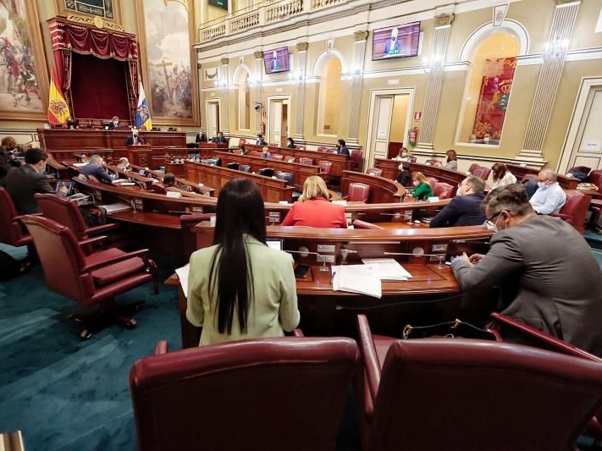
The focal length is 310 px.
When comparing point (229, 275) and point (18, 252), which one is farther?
point (18, 252)

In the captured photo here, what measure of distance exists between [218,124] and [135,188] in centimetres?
1230

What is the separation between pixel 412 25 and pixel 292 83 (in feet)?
16.2

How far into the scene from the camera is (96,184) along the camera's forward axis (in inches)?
150

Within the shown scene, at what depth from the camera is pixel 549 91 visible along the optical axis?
271 inches

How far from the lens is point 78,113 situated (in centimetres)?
1235

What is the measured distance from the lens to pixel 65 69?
10.8m

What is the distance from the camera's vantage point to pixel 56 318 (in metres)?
2.62

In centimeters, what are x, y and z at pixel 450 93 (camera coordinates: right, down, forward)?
(403, -357, 832)

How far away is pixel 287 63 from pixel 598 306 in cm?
1262

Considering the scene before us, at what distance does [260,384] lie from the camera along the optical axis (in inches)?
31.1

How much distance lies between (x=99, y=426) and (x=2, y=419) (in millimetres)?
559

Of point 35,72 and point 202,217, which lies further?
point 35,72

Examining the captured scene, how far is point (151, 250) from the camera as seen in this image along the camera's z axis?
12.2ft

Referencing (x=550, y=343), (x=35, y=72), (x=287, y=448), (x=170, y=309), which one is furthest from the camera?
(x=35, y=72)

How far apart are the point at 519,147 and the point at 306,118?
23.5 ft

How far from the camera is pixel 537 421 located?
86 cm

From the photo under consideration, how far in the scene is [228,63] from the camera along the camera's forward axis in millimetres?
14253

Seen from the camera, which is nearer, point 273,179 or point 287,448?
point 287,448

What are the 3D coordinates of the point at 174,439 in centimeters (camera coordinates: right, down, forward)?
(-34, 58, 83)

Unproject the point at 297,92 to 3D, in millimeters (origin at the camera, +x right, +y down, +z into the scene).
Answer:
(-137, -5147, 11900)

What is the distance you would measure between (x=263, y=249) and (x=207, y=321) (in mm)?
411

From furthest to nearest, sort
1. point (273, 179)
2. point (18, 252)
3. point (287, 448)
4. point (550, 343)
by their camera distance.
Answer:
point (273, 179) > point (18, 252) > point (550, 343) > point (287, 448)
